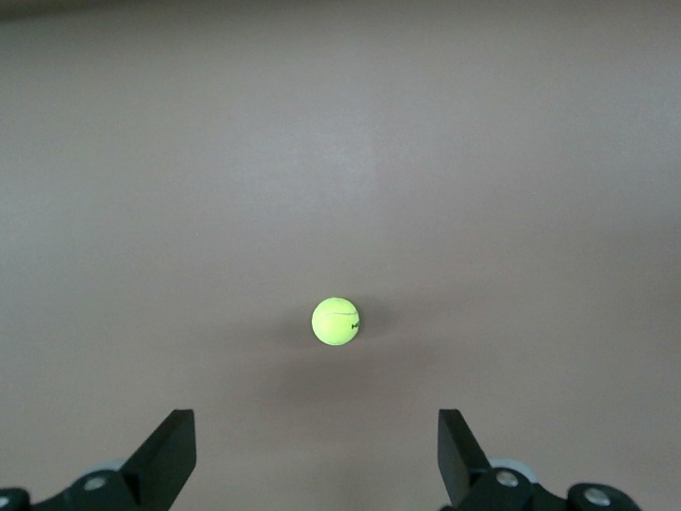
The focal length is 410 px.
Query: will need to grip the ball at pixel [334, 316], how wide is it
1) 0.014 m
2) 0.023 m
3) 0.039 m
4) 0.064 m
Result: 4
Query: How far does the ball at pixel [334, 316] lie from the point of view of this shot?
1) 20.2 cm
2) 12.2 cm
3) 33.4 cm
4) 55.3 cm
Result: 4
